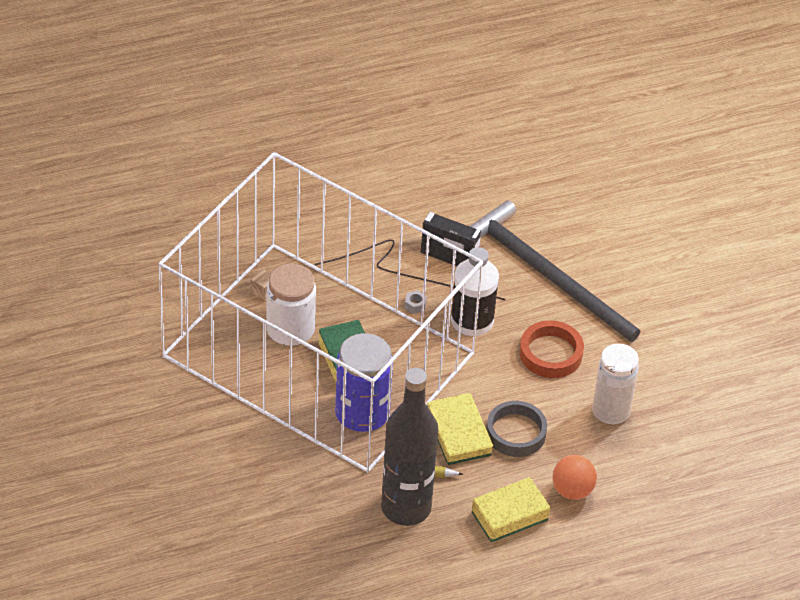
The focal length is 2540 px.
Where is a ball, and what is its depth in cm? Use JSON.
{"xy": [574, 477], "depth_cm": 377.1}
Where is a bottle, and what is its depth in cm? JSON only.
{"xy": [410, 455], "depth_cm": 364.7}
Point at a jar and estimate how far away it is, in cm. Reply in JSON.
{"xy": [291, 303], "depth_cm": 392.1}
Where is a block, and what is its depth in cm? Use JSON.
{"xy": [260, 284], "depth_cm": 404.0}
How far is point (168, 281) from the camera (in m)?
4.077
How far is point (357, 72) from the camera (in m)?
4.423
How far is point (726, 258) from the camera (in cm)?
416.4
